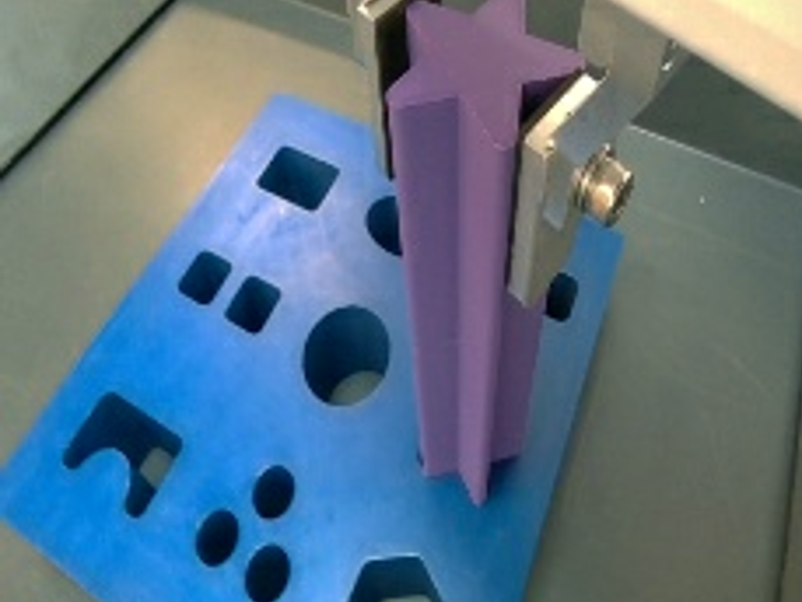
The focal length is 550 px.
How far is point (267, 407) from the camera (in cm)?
25.6
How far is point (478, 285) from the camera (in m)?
0.14
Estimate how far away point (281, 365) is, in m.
0.27
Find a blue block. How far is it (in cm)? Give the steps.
Position in the image: (197, 474)
Endpoints: (95, 343), (536, 533)
Size in the image = sqrt((536 - 95)^2 + (533 - 343)^2) = 480 px
Physical size: about 22.7 cm
Depth = focal length * physical size / size in the image = 550 * 22.7 / 480 = 26.0 cm
